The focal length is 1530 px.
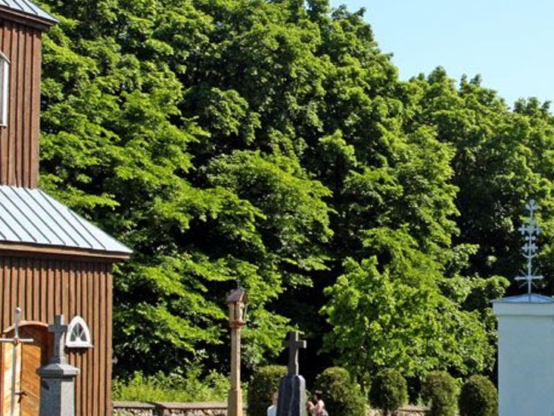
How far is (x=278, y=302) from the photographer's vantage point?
39.6 m

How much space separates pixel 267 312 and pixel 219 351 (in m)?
1.46

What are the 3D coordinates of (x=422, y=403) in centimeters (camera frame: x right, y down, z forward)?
(335, 449, 3518)

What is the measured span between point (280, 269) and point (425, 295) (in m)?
4.58

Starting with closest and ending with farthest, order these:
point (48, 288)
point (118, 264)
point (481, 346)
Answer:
point (48, 288)
point (118, 264)
point (481, 346)

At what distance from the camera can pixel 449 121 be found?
1892 inches

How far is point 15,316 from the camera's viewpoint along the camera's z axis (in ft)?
69.7

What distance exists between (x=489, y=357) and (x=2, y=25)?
68.5ft

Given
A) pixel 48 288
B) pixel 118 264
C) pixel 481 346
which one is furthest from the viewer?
pixel 481 346

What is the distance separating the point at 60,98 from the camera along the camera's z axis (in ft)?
115

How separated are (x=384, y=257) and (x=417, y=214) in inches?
78.8

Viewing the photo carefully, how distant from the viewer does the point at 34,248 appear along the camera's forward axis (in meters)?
22.9

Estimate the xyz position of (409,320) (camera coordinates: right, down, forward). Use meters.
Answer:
(3.05, 2.59, 35.39)

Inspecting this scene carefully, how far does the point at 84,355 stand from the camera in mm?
24056

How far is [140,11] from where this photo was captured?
4000 cm

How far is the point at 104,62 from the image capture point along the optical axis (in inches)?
1477

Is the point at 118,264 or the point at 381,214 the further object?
the point at 381,214

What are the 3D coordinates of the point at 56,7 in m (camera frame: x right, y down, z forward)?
(-5.38, -4.92, 38.05)

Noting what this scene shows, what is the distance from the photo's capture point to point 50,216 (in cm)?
2406

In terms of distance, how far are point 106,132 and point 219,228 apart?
13.1 ft

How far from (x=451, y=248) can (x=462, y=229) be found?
103 inches

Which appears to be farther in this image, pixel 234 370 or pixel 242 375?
pixel 242 375

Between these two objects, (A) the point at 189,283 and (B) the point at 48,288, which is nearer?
(B) the point at 48,288
